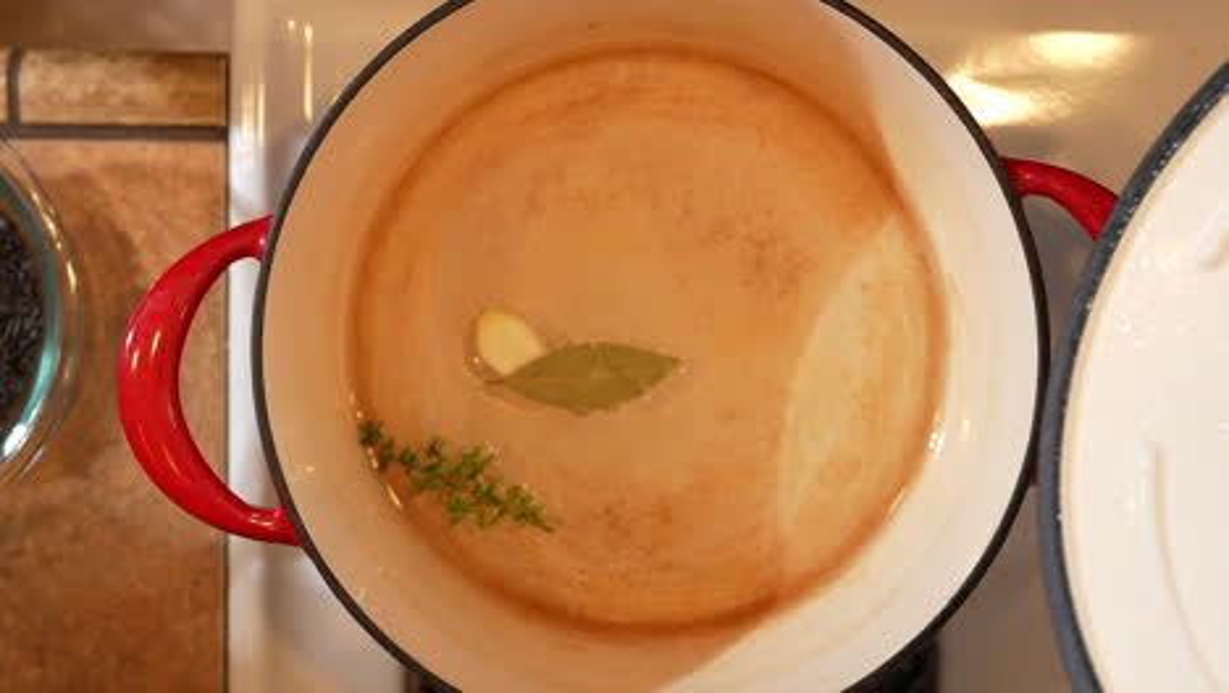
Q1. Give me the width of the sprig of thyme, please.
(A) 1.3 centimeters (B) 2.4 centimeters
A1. B

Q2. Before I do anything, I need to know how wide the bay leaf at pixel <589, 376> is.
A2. 2.4 centimeters

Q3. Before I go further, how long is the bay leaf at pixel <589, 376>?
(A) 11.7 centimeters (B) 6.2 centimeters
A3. B

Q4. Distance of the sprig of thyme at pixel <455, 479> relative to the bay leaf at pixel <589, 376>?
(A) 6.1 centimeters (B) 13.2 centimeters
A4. A

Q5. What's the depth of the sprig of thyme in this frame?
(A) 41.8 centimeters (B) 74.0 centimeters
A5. B

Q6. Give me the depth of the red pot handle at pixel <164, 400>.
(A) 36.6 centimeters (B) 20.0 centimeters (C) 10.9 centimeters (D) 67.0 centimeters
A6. D

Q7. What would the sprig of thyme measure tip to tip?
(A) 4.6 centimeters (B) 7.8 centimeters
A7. B

